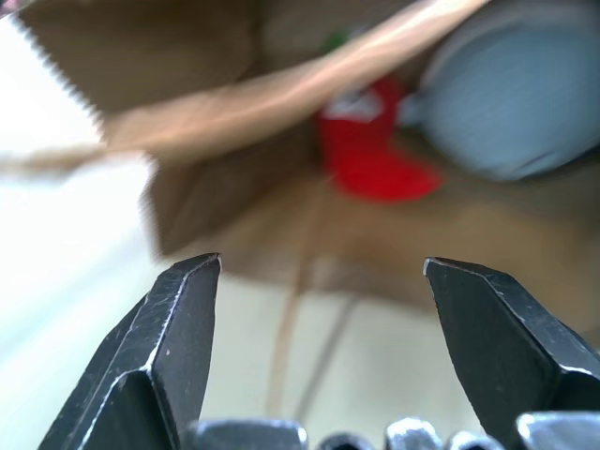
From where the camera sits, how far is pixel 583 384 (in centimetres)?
5.6

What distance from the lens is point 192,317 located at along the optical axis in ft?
0.241

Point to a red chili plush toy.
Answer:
[370,154]

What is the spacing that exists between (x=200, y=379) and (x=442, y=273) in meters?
0.064

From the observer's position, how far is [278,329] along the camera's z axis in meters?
0.158

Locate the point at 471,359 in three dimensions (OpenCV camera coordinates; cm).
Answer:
(3.8, 2.9, 7.9)

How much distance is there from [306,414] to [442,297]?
0.081m

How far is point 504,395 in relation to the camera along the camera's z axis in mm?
67

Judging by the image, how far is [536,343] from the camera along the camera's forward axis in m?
0.060

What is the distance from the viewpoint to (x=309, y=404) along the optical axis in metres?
0.144

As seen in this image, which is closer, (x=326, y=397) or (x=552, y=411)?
(x=552, y=411)

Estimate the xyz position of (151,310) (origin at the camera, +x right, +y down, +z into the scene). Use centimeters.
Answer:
(-2.6, 1.5, 6.6)

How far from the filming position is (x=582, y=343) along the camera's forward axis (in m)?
0.061

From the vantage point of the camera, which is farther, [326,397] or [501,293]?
[326,397]

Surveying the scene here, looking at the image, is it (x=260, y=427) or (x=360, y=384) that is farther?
(x=360, y=384)

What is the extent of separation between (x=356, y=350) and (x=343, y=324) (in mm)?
12

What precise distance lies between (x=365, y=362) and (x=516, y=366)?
0.289ft

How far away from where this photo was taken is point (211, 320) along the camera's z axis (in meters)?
0.088

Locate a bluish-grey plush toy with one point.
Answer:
(510,103)
